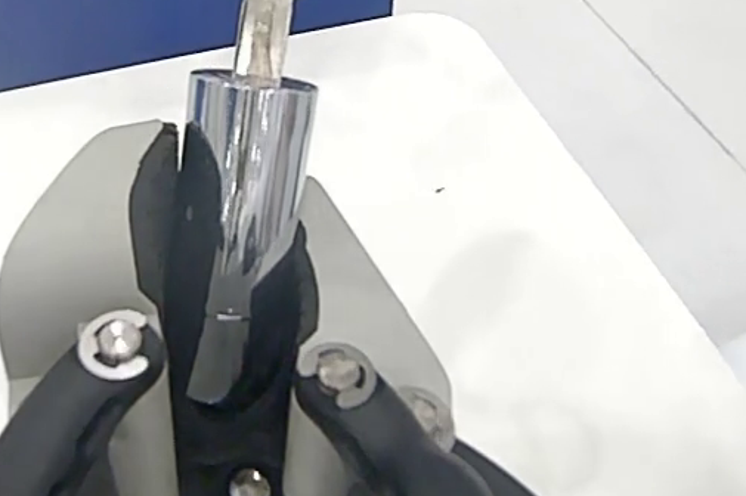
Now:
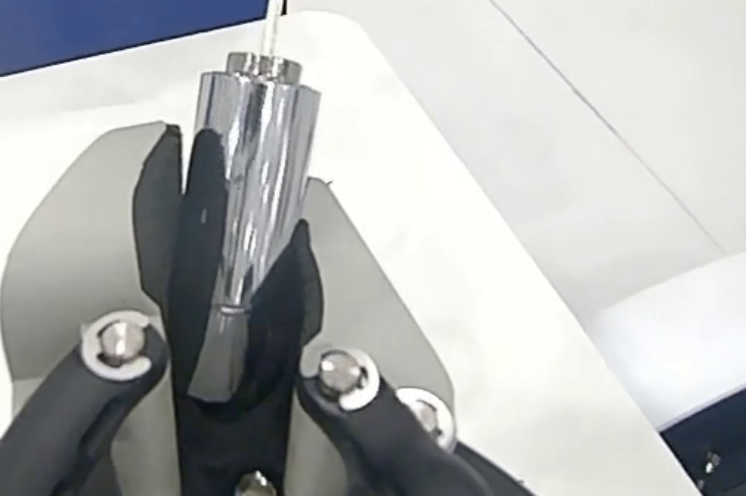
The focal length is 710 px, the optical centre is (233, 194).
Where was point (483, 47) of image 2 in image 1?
[586, 62]
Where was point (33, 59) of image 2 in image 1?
[132, 56]
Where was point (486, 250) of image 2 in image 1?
[613, 267]
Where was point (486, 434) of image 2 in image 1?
[615, 467]
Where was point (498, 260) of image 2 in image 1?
[626, 279]
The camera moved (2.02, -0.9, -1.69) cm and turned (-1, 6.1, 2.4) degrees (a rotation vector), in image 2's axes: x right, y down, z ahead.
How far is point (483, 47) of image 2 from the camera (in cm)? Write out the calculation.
Match in image 1: (586, 62)
Lens distortion: small
Corrected for the turn = (586, 62) rotated by (1, -6.1, -2.4) degrees = (491, 43)
Parallax in x = 491 − 483 = 8 px, too small to triangulate
Depth ≈ 160.9 cm
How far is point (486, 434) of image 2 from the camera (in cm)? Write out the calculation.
Match in image 1: (615, 467)
Lens distortion: too large to triangulate
Depth ≈ 39.3 cm
